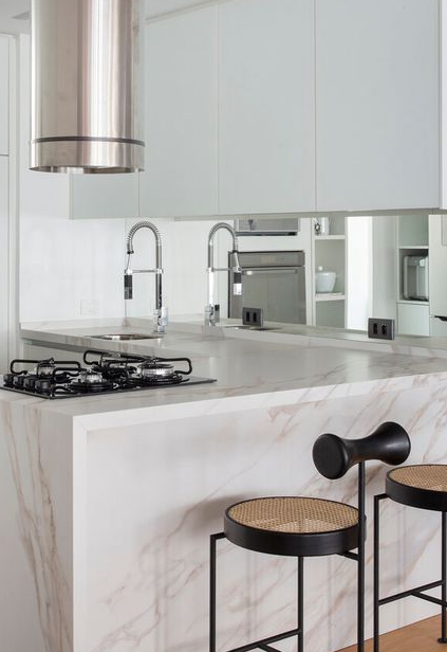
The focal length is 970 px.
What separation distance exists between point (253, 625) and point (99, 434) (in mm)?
847

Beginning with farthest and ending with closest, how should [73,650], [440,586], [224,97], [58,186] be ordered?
1. [58,186]
2. [224,97]
3. [440,586]
4. [73,650]

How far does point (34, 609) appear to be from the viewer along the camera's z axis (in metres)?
2.54

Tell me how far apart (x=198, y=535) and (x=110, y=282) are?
2511 mm

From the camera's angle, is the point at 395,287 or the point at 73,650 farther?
the point at 395,287

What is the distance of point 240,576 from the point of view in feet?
9.85

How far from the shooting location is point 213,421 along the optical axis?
2930 mm

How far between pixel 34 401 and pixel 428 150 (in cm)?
158

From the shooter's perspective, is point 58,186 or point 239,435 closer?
point 239,435

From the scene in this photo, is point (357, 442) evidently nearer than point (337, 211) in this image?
Yes

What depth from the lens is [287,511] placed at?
2741 millimetres

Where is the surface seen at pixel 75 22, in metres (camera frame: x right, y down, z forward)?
(-0.43, -0.89, 2.81)

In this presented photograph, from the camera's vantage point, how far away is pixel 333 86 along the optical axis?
3600 millimetres

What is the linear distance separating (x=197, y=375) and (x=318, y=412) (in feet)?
1.38

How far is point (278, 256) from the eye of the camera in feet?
13.7

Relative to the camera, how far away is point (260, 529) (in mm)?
2512

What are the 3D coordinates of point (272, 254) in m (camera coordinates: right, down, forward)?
(0.21, -0.31, 4.22)

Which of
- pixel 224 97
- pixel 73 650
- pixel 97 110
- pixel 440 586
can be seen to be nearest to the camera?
pixel 73 650

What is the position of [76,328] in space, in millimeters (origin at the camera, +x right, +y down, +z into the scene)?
(-735, 13, 4840)

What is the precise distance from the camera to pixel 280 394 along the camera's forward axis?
276 centimetres

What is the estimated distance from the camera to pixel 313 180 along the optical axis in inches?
146

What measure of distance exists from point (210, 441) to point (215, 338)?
150 centimetres

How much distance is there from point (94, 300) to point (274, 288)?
128 cm
